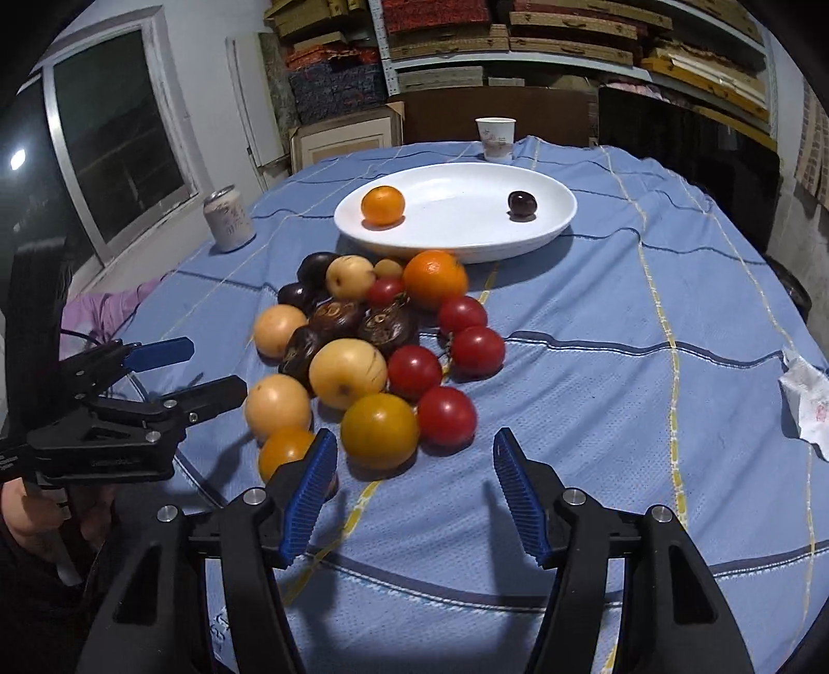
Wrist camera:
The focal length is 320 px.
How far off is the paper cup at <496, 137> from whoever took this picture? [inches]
approximately 18.1 inches
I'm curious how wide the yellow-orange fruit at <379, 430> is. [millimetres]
approximately 36 millimetres
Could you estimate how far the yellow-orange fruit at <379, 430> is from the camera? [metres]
approximately 0.138 metres
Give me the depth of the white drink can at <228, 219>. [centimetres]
approximately 36.0 centimetres
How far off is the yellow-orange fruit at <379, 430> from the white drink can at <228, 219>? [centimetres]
approximately 39.9 centimetres
